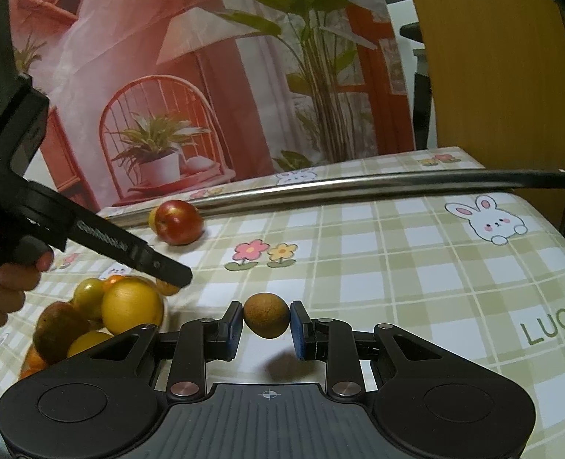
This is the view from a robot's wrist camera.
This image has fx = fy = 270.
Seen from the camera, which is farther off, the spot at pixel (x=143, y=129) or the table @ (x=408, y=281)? The spot at pixel (x=143, y=129)
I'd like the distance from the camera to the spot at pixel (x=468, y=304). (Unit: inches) 7.0 inches
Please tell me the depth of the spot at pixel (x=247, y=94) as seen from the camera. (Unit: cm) 66.1 centimeters
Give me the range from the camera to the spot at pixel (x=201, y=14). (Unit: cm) 53.6 centimeters
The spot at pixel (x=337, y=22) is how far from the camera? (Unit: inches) 21.2 inches
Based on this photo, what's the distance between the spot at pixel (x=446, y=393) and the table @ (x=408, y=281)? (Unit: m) 0.184 meters
